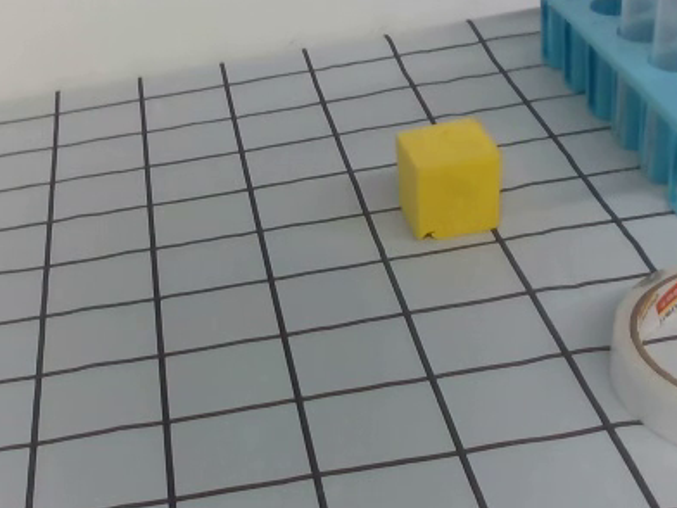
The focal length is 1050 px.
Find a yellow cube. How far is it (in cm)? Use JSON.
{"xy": [448, 161], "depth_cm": 44.8}
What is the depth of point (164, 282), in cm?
47.1
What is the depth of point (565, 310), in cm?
41.9
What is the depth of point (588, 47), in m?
0.539
